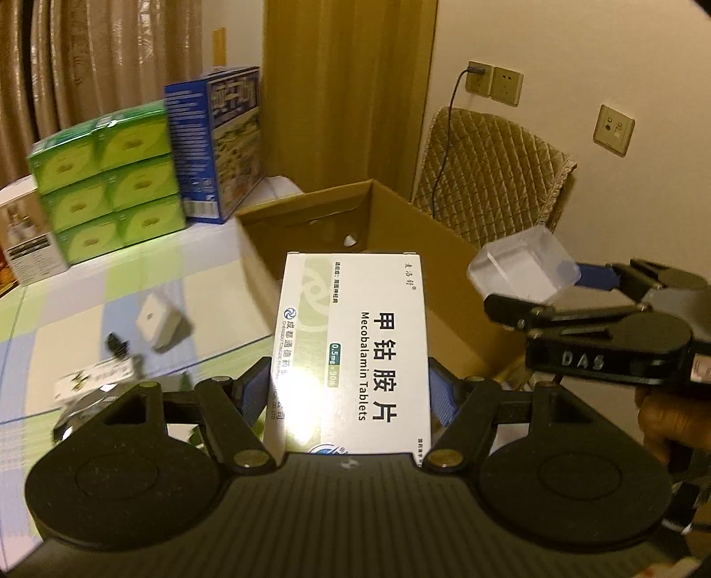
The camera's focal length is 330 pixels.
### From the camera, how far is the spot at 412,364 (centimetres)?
Maybe 13.5 centimetres.

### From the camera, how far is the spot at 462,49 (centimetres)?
Maybe 69.4 centimetres.

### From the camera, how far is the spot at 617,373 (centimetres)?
Maybe 10.2 centimetres.

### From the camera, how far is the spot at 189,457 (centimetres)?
Maybe 5.6 centimetres.

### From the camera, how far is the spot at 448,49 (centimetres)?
Maybe 73.2 centimetres.

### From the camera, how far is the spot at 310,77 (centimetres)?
Maybe 65.3 centimetres.

